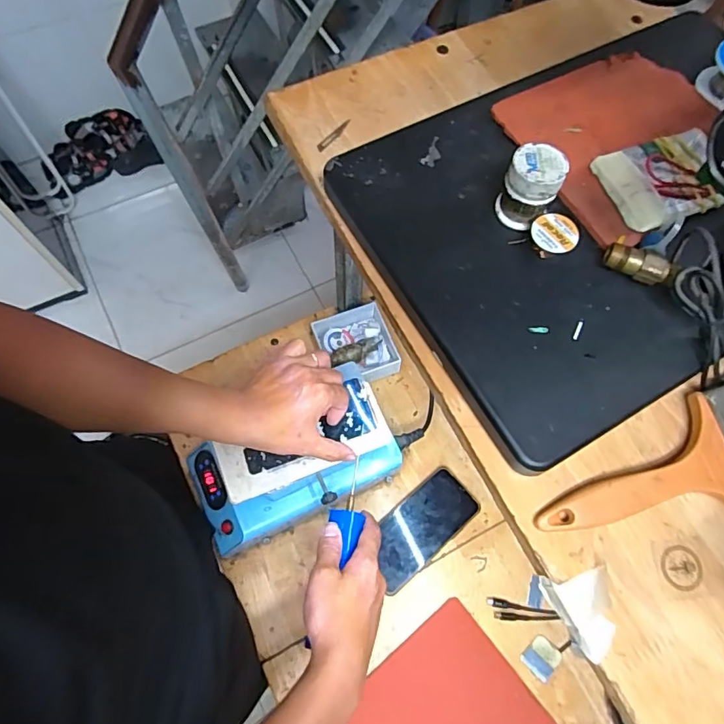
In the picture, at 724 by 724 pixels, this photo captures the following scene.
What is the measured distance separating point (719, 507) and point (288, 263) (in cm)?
146.6

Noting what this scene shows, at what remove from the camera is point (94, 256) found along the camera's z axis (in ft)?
5.26

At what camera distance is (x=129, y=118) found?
172.1cm

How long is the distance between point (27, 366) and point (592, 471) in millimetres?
388

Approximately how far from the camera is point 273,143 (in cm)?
130.5

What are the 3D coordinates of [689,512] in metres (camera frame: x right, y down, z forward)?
(0.194, 0.089, 0.289)

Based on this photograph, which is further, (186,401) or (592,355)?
(186,401)

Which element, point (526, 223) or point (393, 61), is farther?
point (393, 61)

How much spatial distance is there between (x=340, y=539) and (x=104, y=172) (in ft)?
5.49

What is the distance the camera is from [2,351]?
1.164 ft

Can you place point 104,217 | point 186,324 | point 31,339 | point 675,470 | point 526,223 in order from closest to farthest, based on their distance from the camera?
point 675,470 → point 526,223 → point 31,339 → point 186,324 → point 104,217

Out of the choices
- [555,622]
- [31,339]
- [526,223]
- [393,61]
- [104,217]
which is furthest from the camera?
[104,217]

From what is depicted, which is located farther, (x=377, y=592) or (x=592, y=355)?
(x=377, y=592)

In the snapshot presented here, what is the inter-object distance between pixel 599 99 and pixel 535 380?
23.9 cm

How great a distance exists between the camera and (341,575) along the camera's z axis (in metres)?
0.46

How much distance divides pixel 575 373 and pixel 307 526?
464 mm

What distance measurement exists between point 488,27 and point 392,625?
0.65m

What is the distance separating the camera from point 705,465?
0.28 metres

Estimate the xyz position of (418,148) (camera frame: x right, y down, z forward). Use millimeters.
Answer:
(42, -156, 366)

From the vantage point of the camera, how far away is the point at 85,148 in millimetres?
1696

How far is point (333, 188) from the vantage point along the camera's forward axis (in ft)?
1.18

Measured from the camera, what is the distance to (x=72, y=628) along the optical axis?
0.870 ft

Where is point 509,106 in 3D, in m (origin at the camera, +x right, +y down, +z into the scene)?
(0.112, -0.192, 0.374)
